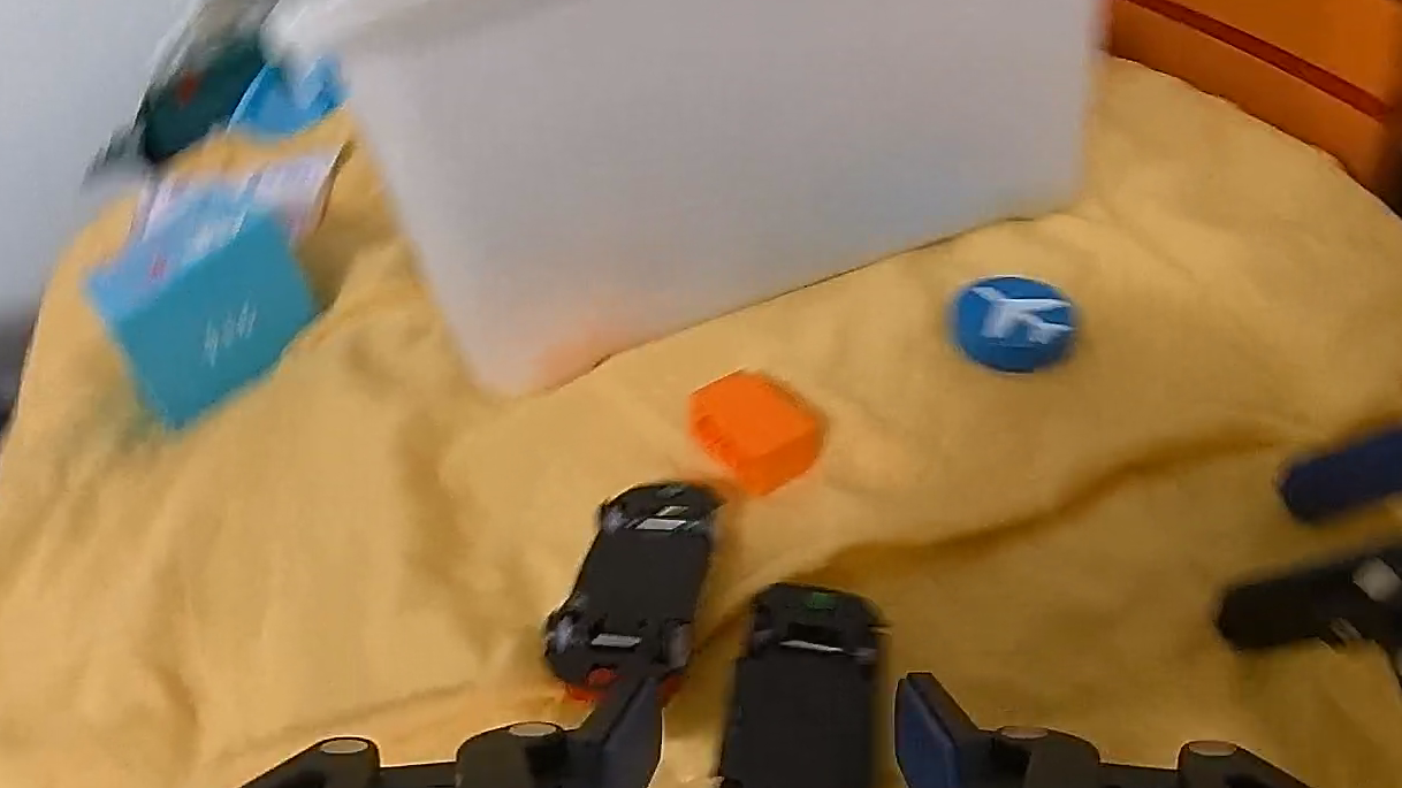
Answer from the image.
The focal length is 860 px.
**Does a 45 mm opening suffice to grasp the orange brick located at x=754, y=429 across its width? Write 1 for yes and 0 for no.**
1

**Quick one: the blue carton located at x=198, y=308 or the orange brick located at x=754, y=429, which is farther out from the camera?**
blue carton

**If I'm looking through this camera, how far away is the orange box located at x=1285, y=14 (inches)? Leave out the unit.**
11.4

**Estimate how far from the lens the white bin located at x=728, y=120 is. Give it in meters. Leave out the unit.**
0.219

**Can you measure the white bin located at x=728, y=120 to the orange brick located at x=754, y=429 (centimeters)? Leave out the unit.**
8.7

